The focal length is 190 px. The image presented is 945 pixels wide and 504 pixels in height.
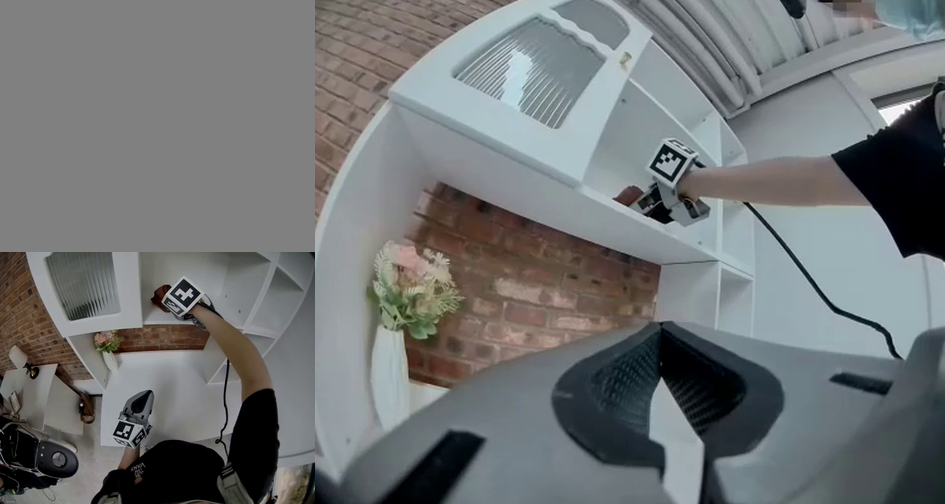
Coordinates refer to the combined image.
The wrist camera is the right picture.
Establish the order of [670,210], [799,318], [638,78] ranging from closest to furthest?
[670,210]
[638,78]
[799,318]

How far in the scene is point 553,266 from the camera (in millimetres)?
537

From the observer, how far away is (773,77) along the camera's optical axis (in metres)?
0.855

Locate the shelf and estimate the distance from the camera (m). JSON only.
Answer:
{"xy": [617, 224], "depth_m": 0.371}

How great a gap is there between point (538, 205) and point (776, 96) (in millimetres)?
1888

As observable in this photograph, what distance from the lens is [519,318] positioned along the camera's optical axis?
0.474 metres

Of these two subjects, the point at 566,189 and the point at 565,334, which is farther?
the point at 565,334

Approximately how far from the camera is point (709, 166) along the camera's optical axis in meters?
0.566

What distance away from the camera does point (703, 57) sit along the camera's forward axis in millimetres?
762

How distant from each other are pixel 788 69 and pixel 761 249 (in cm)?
144.1

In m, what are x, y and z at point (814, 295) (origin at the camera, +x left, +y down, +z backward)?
(-0.895, 0.251, -0.690)

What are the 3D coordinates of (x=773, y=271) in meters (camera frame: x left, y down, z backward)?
(-0.785, 0.125, -0.882)

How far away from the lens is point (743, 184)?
0.269 meters

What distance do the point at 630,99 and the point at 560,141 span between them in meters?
0.295

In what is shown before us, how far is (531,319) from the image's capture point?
491 mm

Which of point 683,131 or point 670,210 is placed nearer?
point 670,210

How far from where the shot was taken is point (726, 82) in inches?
34.51

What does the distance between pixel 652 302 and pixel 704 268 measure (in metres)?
0.297
